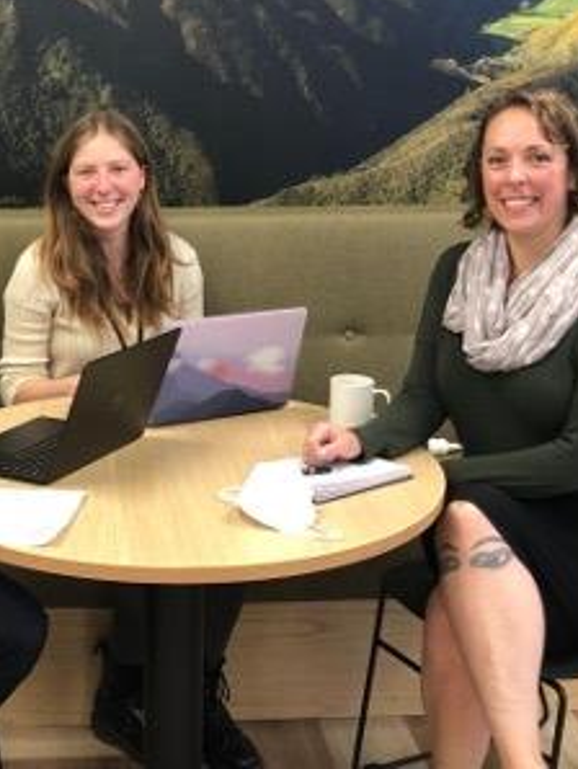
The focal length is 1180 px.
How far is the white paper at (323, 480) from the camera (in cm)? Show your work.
Opposite edges: (250, 476), (410, 476)
True size: about 24.9 cm
Size in pixels = 410 - 250 = 160 px
Distance from the camera = focal length * true size / size in pixels = 1180 * 24.9 / 160 = 183.6 cm
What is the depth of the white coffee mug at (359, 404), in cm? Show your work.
Opposite edges: (328, 399), (390, 399)
True size: about 11.1 cm
Size in pixels = 390 - 328 = 62 px
Distance from the camera = focal length * true size / size in pixels = 1180 * 11.1 / 62 = 211.3 cm
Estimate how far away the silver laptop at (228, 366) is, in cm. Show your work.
Opposite edges: (150, 425), (306, 309)
True size: about 34.6 cm
Size in pixels = sqrt((306 - 150)^2 + (425 - 309)^2) = 194 px
Distance from the camera = focal length * true size / size in pixels = 1180 * 34.6 / 194 = 210.5 cm
